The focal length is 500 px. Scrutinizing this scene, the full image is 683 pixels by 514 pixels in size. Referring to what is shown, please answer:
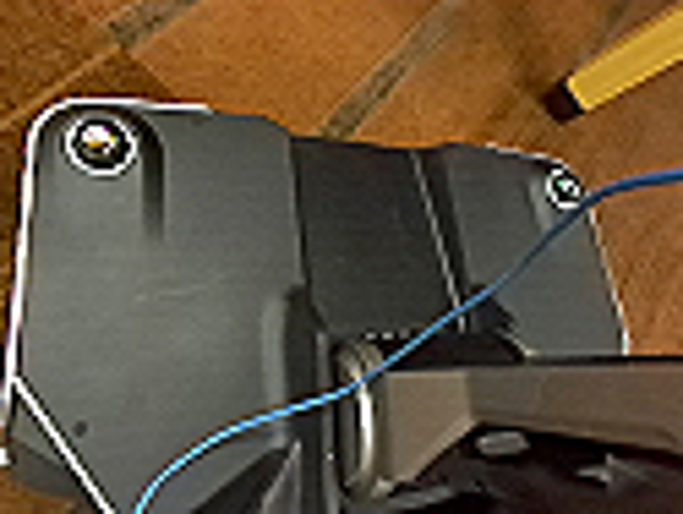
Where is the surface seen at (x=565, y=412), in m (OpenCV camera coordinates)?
(0.111, 0.077, 0.238)

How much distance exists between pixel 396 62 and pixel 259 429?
2.577 feet

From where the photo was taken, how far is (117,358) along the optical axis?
0.400m

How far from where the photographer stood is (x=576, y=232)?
641 millimetres

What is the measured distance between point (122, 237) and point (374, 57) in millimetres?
681

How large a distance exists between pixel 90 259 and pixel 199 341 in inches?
4.33

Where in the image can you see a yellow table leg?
[663, 57]

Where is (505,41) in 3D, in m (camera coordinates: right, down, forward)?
(0.367, -0.484, 1.089)

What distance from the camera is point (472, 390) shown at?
1.007ft

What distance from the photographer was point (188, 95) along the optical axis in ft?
2.597

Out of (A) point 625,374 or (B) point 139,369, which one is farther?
(B) point 139,369

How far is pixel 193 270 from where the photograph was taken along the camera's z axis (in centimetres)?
43.9

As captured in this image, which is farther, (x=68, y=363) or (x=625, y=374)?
(x=68, y=363)

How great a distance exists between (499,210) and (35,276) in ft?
1.590

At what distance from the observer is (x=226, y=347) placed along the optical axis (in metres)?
0.425

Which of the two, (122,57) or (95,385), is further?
(122,57)

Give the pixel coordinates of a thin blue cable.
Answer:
[461, 308]

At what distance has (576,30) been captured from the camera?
119.3 cm

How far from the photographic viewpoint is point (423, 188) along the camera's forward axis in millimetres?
616
